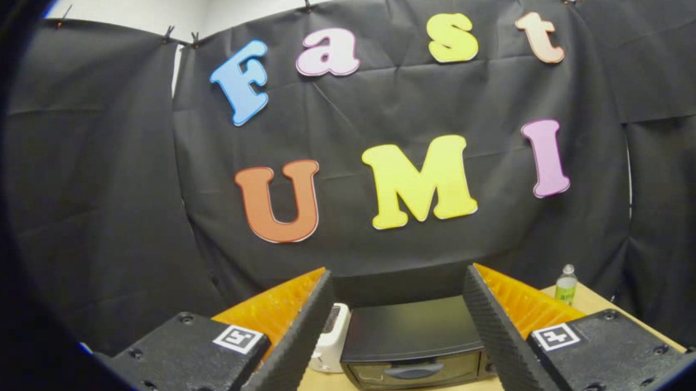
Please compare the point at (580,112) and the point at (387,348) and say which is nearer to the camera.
The point at (387,348) is nearer.
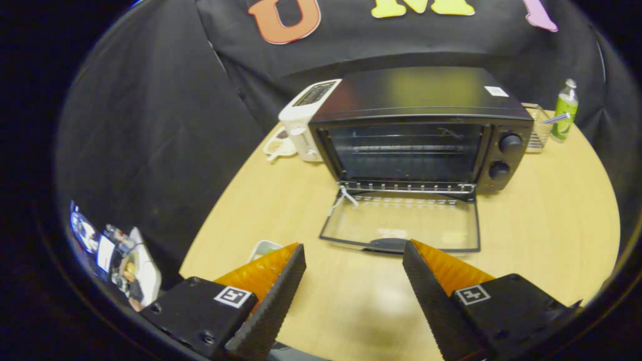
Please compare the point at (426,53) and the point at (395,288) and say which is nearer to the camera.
The point at (395,288) is nearer.
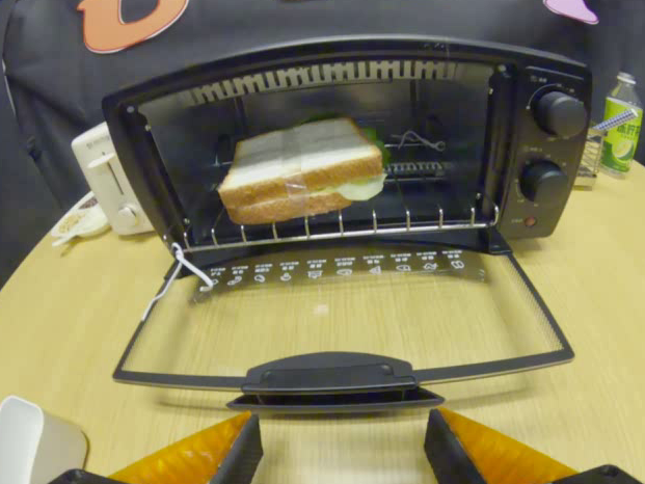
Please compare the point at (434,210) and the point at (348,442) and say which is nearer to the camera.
The point at (348,442) is nearer.
